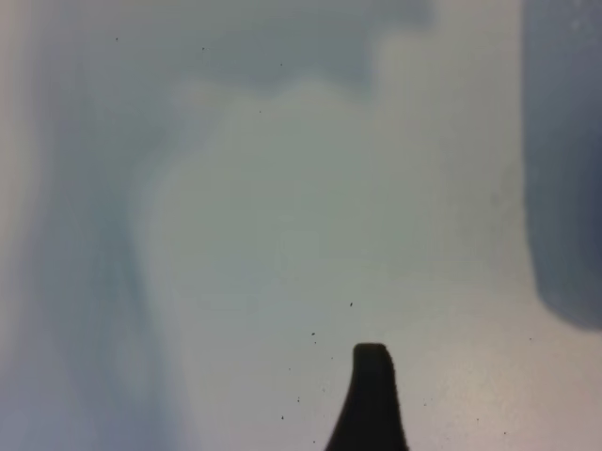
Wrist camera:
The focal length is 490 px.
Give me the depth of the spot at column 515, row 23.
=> Roughly 0.183 m from the viewpoint.
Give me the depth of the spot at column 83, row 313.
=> Roughly 0.259 m from the viewpoint.
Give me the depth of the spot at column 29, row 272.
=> Roughly 0.264 m from the viewpoint.
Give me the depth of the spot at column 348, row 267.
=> Roughly 0.209 m from the viewpoint.
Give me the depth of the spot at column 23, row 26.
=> Roughly 0.247 m from the viewpoint.
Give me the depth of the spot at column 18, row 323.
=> Roughly 0.270 m from the viewpoint.
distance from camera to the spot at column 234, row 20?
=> About 0.215 m from the camera.
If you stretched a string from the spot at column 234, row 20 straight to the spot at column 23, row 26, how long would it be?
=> My estimate is 0.116 m.
